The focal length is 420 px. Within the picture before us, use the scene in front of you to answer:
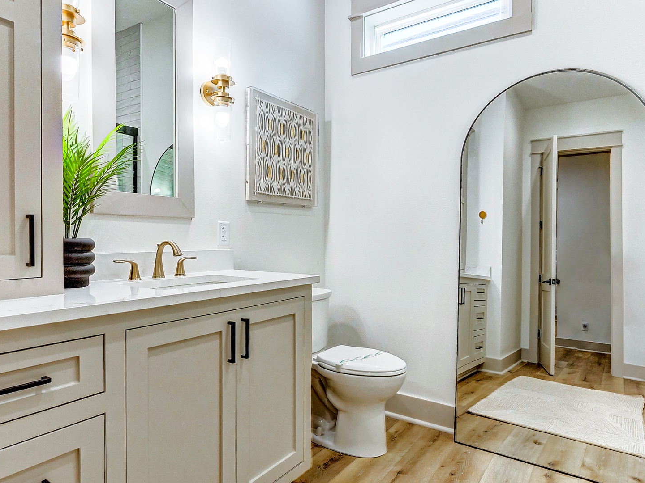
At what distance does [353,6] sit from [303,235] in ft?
4.87

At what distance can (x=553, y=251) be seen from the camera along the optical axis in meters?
2.04

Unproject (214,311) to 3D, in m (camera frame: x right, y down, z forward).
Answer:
(-0.34, 0.22, 1.29)

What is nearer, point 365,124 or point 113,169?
point 113,169

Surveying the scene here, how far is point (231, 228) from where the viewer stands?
209 cm

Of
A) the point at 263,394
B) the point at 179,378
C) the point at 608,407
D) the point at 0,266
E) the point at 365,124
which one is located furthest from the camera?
the point at 365,124

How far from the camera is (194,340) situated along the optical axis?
124cm

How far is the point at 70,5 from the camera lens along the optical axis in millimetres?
1342

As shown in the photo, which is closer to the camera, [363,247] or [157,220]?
[157,220]

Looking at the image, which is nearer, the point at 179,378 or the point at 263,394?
the point at 179,378

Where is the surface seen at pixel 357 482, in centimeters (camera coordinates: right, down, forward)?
(15, 103, 179)

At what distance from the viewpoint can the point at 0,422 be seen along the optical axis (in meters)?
0.82

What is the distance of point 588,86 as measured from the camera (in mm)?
1960

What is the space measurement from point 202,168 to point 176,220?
0.29 m

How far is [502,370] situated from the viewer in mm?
2138

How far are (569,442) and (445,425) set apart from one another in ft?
1.97

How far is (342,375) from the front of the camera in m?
1.99

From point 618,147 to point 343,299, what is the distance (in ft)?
5.45

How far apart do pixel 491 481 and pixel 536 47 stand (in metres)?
2.04

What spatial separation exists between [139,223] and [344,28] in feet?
6.25

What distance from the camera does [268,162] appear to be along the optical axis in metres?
2.27

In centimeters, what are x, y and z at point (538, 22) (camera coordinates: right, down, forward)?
(107, -108, 210)

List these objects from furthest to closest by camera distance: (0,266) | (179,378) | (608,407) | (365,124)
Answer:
(365,124)
(608,407)
(179,378)
(0,266)
